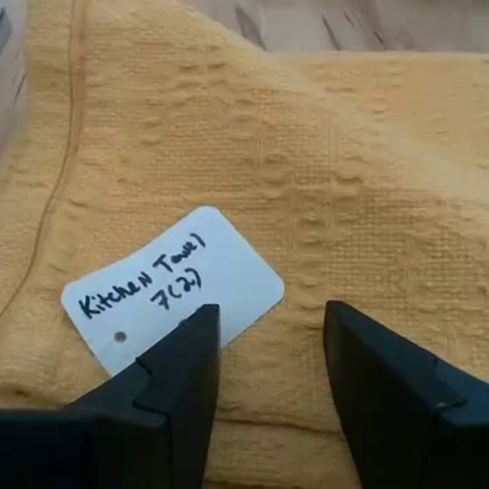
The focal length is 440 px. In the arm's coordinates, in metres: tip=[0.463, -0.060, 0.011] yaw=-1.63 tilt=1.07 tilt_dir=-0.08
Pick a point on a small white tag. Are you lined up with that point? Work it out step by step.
Small white tag: at (174, 288)
Spot straight below the gripper: (276, 326)
Gap right in the picture ≈ -0.027 m
Gap up in the picture ≈ 0.010 m
Picture right, in the arm's axes = (cos(yaw), sin(yaw)) = (cos(-1.63), sin(-1.63)) = (-0.059, -0.998)
Picture up, in the arm's axes = (-sin(yaw), cos(yaw)) = (0.998, -0.059)
Move = gap right × picture right + gap up × picture up = -0.027 × (-0.059, -0.998) + 0.010 × (0.998, -0.059) = (0.012, 0.026) m
Goal = tip + move = (0.463, -0.060) + (0.012, 0.026) = (0.475, -0.034) m
Distance to move = √(0.012² + 0.026²) = 0.029 m
Lined up (within 0.02 m)? 0.029 ≥ 0.02, so no
